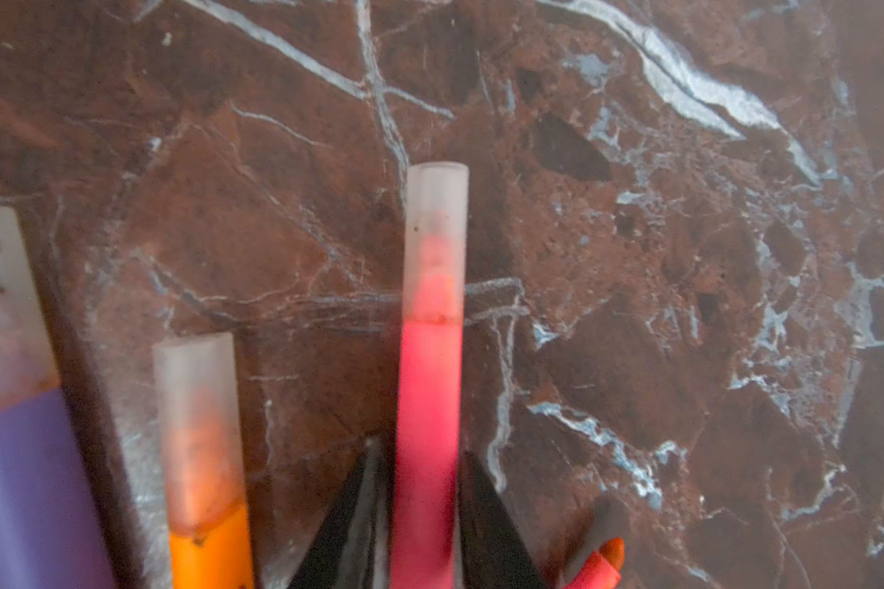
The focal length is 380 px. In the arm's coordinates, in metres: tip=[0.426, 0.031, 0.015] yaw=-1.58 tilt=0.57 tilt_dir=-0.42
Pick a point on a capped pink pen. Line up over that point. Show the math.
Capped pink pen: pixel (430, 368)
Going straight down, the gripper lands at: (413, 479)
Error right in the image ≈ 0.002 m
Error up in the image ≈ 0.027 m
Image right, in the arm's axes = (cos(yaw), sin(yaw)) = (cos(-1.58), sin(-1.58)) = (-0.009, -1.000)
Image up, in the arm's axes = (-sin(yaw), cos(yaw)) = (1.000, -0.009)
Move = error right · image right + error up · image up = 0.002 · (-0.009, -1.000) + 0.027 · (1.000, -0.009) = (0.027, -0.002) m
Target = tip + move = (0.426, 0.031) + (0.027, -0.002) = (0.453, 0.029) m
Distance to move = √(0.027² + (-0.002)²) = 0.027 m
Already lined up (within 0.02 m)? 0.027 ≥ 0.02, so no
